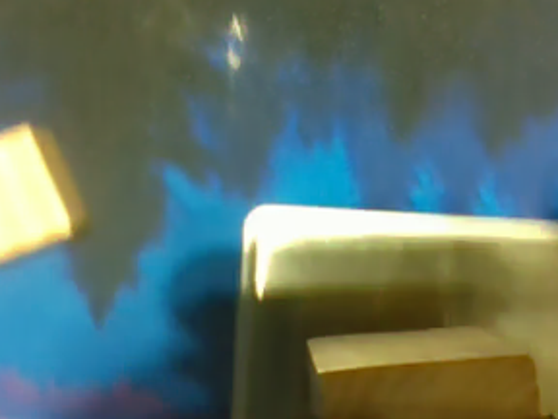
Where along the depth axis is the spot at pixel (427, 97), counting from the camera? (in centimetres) 26.8 cm
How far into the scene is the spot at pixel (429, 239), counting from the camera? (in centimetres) 26.1 cm
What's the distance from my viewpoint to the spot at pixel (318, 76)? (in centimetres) 26.6 cm
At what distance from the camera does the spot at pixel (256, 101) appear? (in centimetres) 26.6 cm
